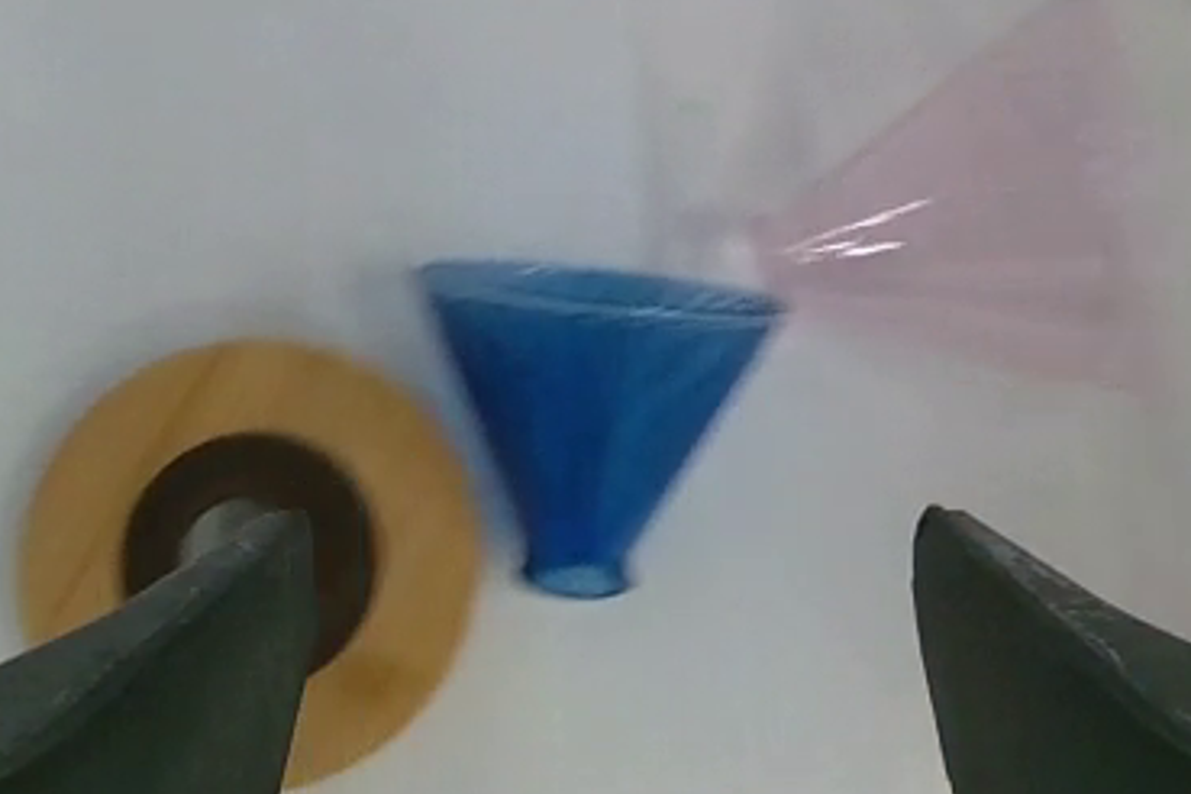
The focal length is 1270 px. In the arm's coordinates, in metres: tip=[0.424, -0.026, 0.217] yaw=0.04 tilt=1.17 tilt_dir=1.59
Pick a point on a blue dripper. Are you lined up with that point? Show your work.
Blue dripper: pixel (598, 372)
Where the gripper would land if lowered vertically: (578, 666)
Offset right in the picture ≈ 0.003 m
Offset up in the picture ≈ 0.066 m
Picture right, in the arm's axes = (cos(yaw), sin(yaw)) = (cos(0.04), sin(0.04)) = (0.999, 0.040)
Picture up, in the arm's axes = (-sin(yaw), cos(yaw)) = (-0.040, 0.999)
Move = offset right × picture right + offset up × picture up = 0.003 × (0.999, 0.040) + 0.066 × (-0.040, 0.999) = (0.000, 0.066) m
Target = tip + move = (0.424, -0.026) + (0.000, 0.066) = (0.424, 0.040) m
Length of the move = √(0.000² + 0.066²) = 0.066 m
Lined up (within 0.02 m)? 0.066 ≥ 0.02, so no
